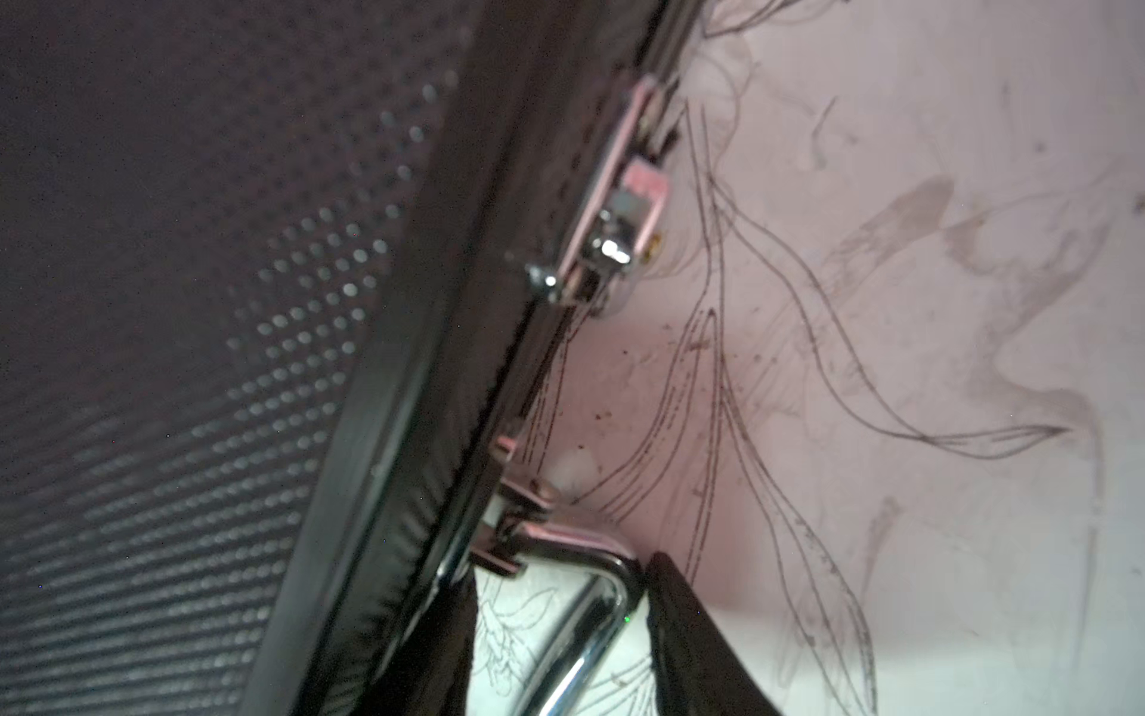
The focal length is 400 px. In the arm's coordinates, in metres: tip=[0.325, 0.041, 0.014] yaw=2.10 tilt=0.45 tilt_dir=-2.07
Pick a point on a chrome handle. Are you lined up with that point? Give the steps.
Chrome handle: at (589, 620)
Going straight down, the gripper lands at: (571, 562)
Error right in the picture ≈ 0.005 m
Error up in the picture ≈ -0.012 m
Picture right, in the arm's axes = (cos(yaw), sin(yaw)) = (cos(2.10), sin(2.10)) = (-0.505, 0.863)
Picture up, in the arm's axes = (-sin(yaw), cos(yaw)) = (-0.863, -0.505)
Move = error right × picture right + error up × picture up = 0.005 × (-0.505, 0.863) + (-0.012) × (-0.863, -0.505) = (0.008, 0.010) m
Goal = tip + move = (0.325, 0.041) + (0.008, 0.010) = (0.333, 0.051) m
Length of the move = √(0.008² + 0.010²) = 0.013 m
Lined up (within 0.02 m)? 0.013 < 0.02, so yes
